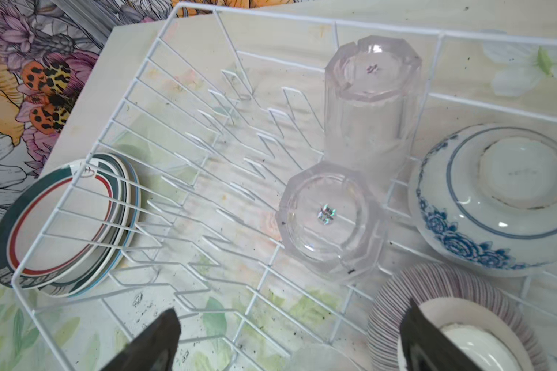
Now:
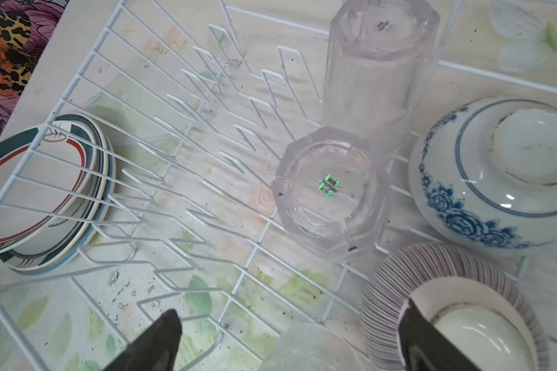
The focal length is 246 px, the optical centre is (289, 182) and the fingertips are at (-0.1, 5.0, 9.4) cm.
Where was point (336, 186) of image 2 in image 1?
[333, 214]
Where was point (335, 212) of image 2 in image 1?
[333, 237]
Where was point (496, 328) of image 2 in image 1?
[488, 347]
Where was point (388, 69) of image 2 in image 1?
[377, 108]
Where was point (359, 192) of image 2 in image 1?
[354, 219]
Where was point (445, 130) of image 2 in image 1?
[437, 157]
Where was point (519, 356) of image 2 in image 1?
out of view
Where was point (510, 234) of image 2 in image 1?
[504, 255]
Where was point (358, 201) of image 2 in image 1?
[353, 227]
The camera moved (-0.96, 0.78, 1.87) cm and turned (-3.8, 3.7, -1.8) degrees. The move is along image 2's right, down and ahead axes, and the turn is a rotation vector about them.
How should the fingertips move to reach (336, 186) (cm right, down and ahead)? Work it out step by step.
In image 1: (333, 214)
Lens distortion: small
Corrected for the turn = (333, 214) rotated by (3.8, -3.7, 1.8) degrees = (316, 198)
Shift in x = 316 - 336 = -20 px
Pixels from centre = 316 - 289 = 27 px
Depth = (focal length * move right - pixels from centre * move ahead) / shift = (246 * (-0.96) - 27 * 1.87) / (-20) = (-236.16 - 50.49) / (-20) = -286.65 / (-20) = 14.3 cm
Right of the camera = (x - centre x) * depth / focal length = (336 - 289) * 14.3 / 246 = 2.7 cm
Down from the camera = (y - centre y) * depth / focal length = (186 - 182) * 14.3 / 246 = 0.2 cm
From the fingertips = (right, down, depth) - fingertips = (2.7, 0.2, 14.3) - (-0.1, 5.0, 9.4) = (2.8, -4.8, 4.9) cm
Between the fingers? no
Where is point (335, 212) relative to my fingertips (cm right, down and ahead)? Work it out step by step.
In image 1: (333, 237)
Lens distortion: small
Corrected for the turn = (333, 237) rotated by (3.8, -3.7, 1.8) degrees = (315, 221)
Shift in x = 315 - 335 = -20 px
Pixels from centre = 315 - 289 = 26 px
Depth = (focal length * move right - pixels from centre * move ahead) / shift = (246 * (-0.96) - 26 * 1.87) / (-20) = (-236.16 - 48.62) / (-20) = -284.78 / (-20) = 14.2 cm
Right of the camera = (x - centre x) * depth / focal length = (335 - 289) * 14.2 / 246 = 2.7 cm
Down from the camera = (y - centre y) * depth / focal length = (212 - 182) * 14.2 / 246 = 1.7 cm
From the fingertips = (right, down, depth) - fingertips = (2.7, 1.7, 14.2) - (-0.1, 5.0, 9.4) = (2.8, -3.3, 4.8) cm
Between the fingers? no
